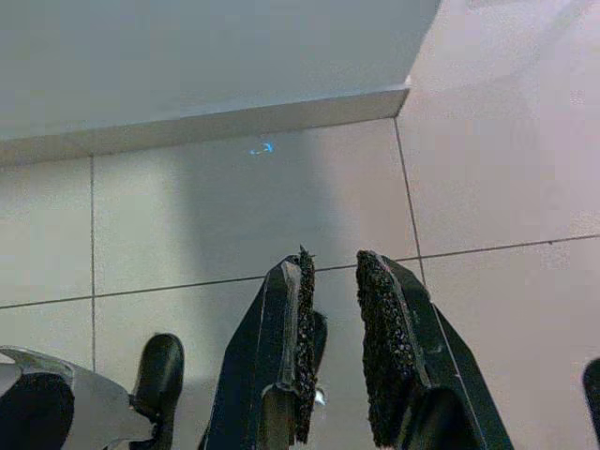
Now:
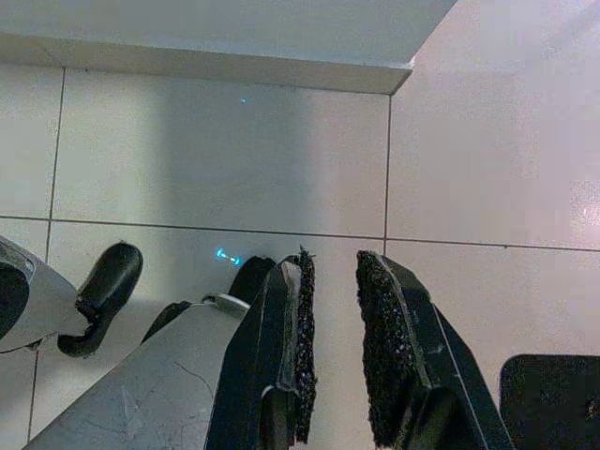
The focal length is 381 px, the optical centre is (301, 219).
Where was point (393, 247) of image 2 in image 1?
[430, 263]
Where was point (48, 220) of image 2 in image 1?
[91, 297]
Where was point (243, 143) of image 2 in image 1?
[263, 191]
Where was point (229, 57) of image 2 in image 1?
[236, 115]
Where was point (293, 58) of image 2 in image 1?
[295, 103]
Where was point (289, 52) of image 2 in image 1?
[290, 98]
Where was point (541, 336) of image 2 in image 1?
out of view
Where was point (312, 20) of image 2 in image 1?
[305, 63]
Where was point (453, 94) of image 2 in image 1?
[456, 104]
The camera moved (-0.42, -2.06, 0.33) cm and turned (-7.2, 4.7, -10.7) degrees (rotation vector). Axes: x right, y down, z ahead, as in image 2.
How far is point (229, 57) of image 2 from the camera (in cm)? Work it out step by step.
Same point in image 1: (236, 115)
Lens distortion: small
Without the rotation = (236, 115) rotated by (7.2, -4.7, 10.7) degrees = (226, 45)
Parallax in y = 45 - 57 = -12 px
Pixels from centre = 45 - 219 = -174 px
Depth = (focal length · move down - pixels from centre · move ahead) / parallax = (381 · (-2.06) - (-174) · 0.33) / (-12) = (-784.86 - (-57.42)) / (-12) = -727.44 / (-12) = 60.6 cm
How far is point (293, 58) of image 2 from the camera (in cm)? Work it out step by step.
Same point in image 1: (295, 103)
Lens distortion: small
Without the rotation = (295, 103) rotated by (7.2, -4.7, 10.7) degrees = (290, 46)
Parallax in y = 46 - 58 = -12 px
Pixels from centre = 46 - 219 = -173 px
Depth = (focal length · move down - pixels from centre · move ahead) / parallax = (381 · (-2.06) - (-173) · 0.33) / (-12) = (-784.86 - (-57.09)) / (-12) = -727.77 / (-12) = 60.6 cm
